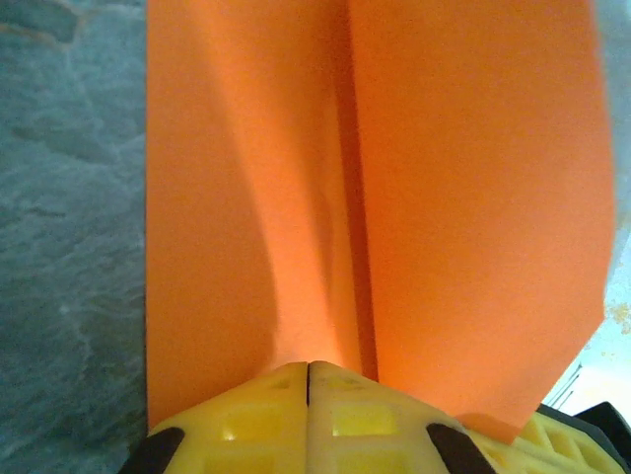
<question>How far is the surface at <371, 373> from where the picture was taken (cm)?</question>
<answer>11.4</answer>
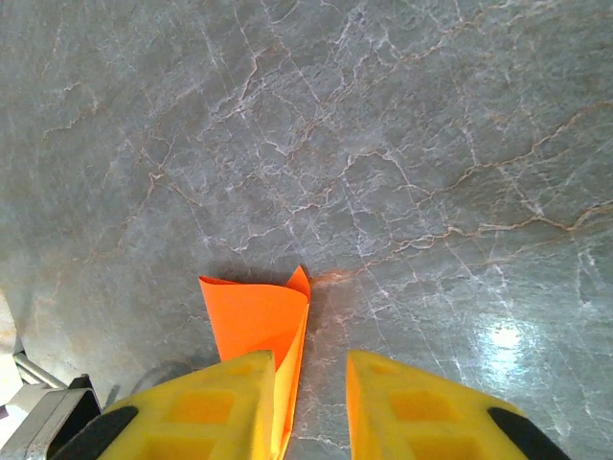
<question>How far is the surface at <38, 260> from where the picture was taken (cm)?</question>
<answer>38.9</answer>
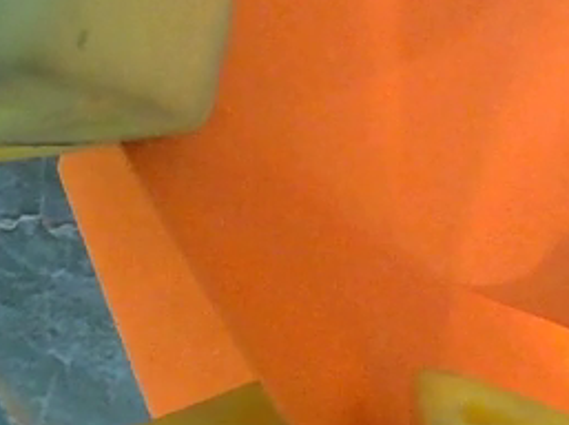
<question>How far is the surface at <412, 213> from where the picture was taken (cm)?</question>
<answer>11.7</answer>
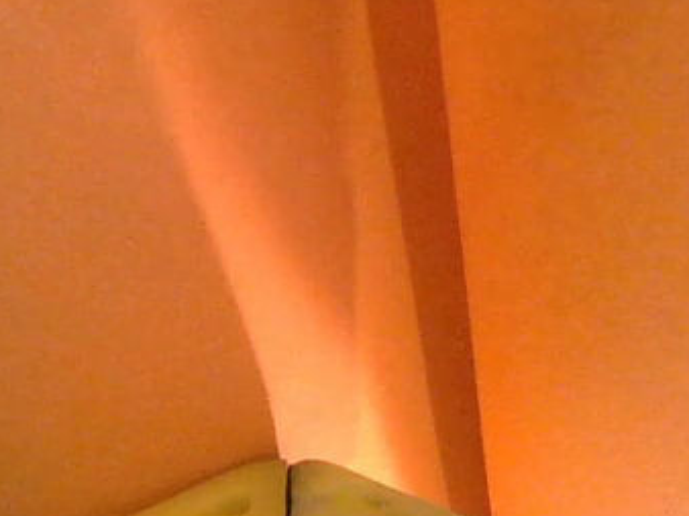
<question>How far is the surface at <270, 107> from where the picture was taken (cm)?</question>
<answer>7.7</answer>
